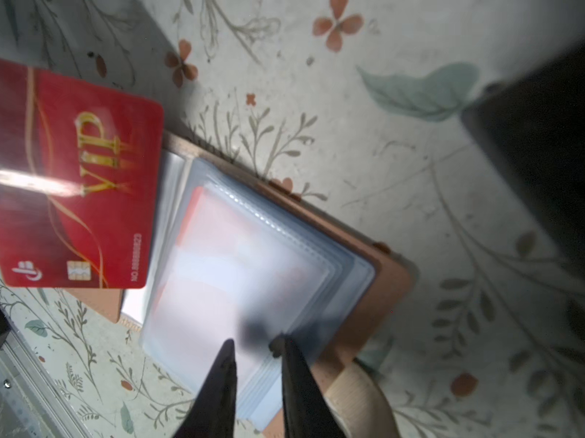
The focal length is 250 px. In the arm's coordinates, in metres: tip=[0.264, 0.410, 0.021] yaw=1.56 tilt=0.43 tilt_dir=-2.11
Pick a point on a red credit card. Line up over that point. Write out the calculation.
Red credit card: pixel (67, 137)
Spot straight below the gripper: (266, 350)
Offset right in the image ≈ -0.062 m
Offset up in the image ≈ 0.075 m
Image right, in the arm's axes = (cos(yaw), sin(yaw)) = (cos(1.56), sin(1.56)) = (0.011, 1.000)
Image up, in the arm's axes = (-sin(yaw), cos(yaw)) = (-1.000, 0.011)
Move = offset right * image right + offset up * image up = -0.062 * (0.011, 1.000) + 0.075 * (-1.000, 0.011) = (-0.076, -0.061) m
Goal = tip + move = (0.264, 0.410) + (-0.076, -0.061) = (0.188, 0.349) m
Length of the move = sqrt((-0.076)^2 + (-0.061)^2) = 0.097 m
Lined up before the move (within 0.02 m)? 0.097 >= 0.02, so no
